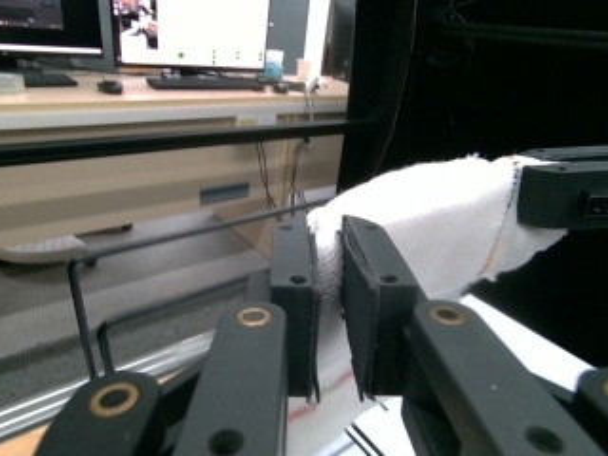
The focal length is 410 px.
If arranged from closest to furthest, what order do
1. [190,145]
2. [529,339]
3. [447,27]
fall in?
1. [529,339]
2. [190,145]
3. [447,27]

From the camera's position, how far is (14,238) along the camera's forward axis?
1.180 m

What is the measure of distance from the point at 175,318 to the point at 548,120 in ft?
4.477

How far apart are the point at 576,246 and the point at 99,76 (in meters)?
1.641

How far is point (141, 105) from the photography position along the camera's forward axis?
1230mm

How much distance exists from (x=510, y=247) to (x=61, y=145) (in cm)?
91.9

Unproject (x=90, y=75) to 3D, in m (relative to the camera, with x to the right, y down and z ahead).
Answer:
(-0.783, -0.560, 1.462)

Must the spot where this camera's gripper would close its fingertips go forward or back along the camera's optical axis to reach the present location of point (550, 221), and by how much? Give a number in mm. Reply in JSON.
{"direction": "forward", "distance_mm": 47}

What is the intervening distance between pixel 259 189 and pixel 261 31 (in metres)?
0.666

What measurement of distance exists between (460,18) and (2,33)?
146.4cm

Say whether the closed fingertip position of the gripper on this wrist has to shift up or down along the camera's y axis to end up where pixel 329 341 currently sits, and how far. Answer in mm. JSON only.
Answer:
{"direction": "down", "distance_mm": 20}

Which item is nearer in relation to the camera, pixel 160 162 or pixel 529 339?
pixel 529 339

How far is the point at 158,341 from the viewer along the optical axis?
1.371 metres

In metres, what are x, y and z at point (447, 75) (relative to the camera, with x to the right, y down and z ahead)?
(0.488, -0.523, 1.432)

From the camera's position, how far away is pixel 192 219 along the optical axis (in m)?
2.190

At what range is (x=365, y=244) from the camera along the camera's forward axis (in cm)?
9.2

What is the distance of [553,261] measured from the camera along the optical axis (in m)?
1.224

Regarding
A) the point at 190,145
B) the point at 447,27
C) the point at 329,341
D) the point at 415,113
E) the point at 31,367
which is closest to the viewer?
the point at 329,341

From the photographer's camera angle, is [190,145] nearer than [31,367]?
Yes

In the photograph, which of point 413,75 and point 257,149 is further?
point 257,149

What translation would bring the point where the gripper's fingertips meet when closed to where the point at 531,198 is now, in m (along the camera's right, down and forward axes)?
(0.083, -0.019, 0.047)

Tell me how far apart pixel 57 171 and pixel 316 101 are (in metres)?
0.962

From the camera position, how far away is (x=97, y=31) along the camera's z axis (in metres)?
1.407

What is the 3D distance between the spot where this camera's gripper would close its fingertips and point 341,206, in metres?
0.015

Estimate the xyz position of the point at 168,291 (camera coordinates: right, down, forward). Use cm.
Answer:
(-53.8, 25.2, 160.3)

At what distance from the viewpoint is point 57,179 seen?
1.194 metres

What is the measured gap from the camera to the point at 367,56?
1.377 meters
